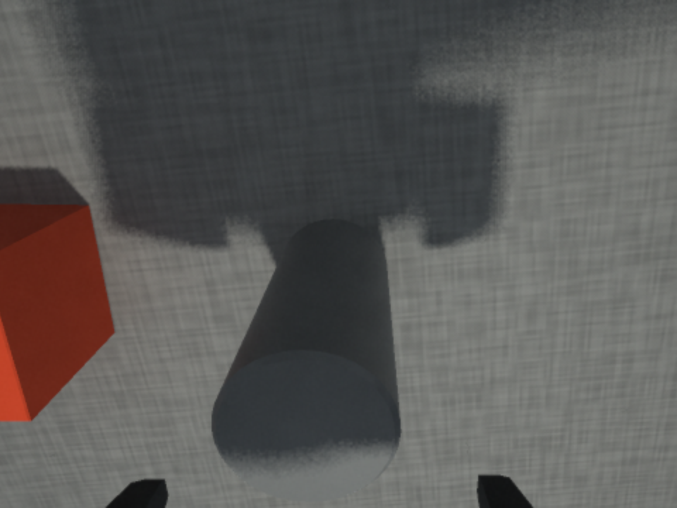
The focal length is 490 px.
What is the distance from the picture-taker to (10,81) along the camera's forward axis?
0.162 m

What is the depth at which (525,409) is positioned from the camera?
19.7 centimetres

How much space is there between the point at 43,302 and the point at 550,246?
16.5 cm

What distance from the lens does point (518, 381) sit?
19.2cm

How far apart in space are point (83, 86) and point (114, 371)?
10.7 cm

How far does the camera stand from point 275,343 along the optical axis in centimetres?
9.7

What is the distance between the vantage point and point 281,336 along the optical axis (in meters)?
0.099

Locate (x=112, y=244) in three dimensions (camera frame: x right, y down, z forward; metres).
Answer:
(-0.080, -0.003, 0.180)

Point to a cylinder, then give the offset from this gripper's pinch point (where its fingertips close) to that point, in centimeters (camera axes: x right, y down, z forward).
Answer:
(315, 373), offset (-0.1, -2.4, -0.5)

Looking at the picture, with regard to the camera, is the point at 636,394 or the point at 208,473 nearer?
the point at 636,394

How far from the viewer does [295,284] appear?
12.3 cm

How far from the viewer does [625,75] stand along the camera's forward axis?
14.8 centimetres

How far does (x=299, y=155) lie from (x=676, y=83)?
0.405ft

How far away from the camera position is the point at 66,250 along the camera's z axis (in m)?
0.163

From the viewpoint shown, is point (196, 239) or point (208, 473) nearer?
point (196, 239)

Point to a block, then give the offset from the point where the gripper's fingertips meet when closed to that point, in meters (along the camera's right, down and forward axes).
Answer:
[7,306], offset (-0.085, -0.032, 0.039)

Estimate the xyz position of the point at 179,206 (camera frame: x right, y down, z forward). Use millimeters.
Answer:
(-54, -16, 173)

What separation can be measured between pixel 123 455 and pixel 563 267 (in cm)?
19.7
